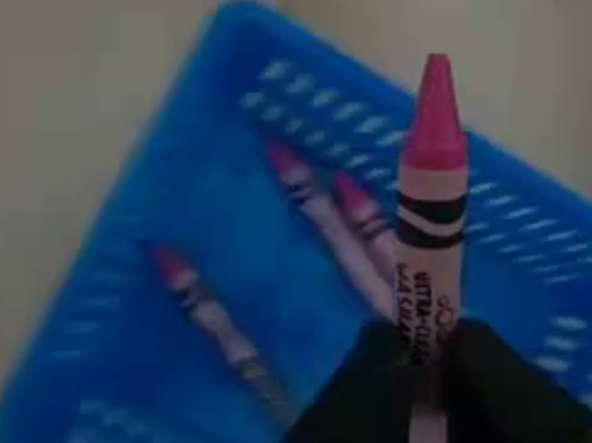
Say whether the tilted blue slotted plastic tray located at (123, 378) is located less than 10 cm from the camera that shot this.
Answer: No
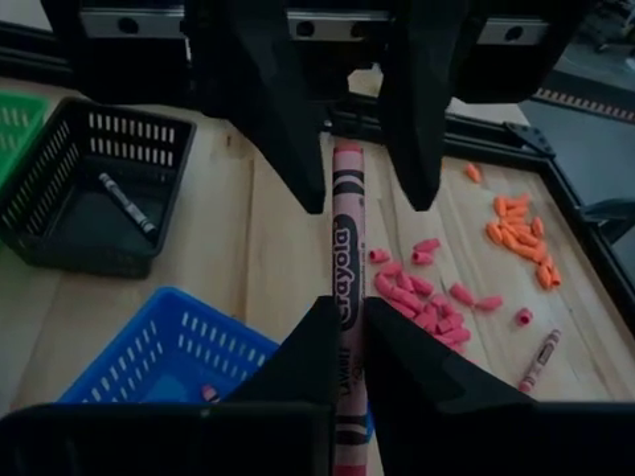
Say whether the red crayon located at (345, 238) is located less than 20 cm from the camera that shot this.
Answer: Yes
